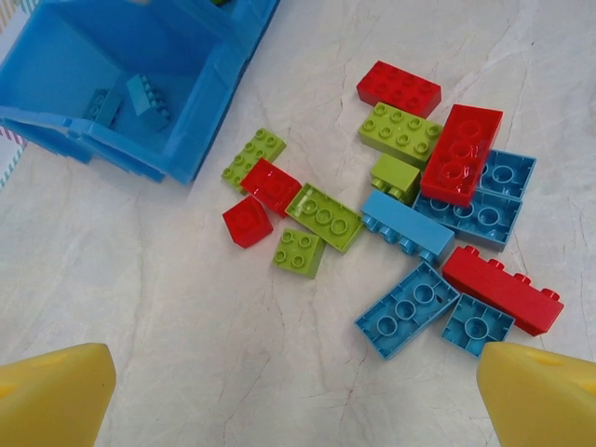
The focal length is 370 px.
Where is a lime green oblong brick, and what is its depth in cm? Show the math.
Location: (253, 155)
Opposite edges: (231, 185), (275, 135)
Span in the image = sqrt((275 - 231)**2 + (185 - 135)**2) = 67 px
True span ~ 6.3 cm
Distance = focal length * true span / span in the image = 370 * 6.3 / 67 = 34.8 cm
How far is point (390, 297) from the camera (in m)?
0.247
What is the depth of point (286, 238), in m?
0.293
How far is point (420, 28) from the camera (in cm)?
33.8
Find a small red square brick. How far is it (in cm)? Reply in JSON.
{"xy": [248, 220], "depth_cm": 31.0}
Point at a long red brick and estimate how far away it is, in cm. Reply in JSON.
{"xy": [500, 289], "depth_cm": 21.4}
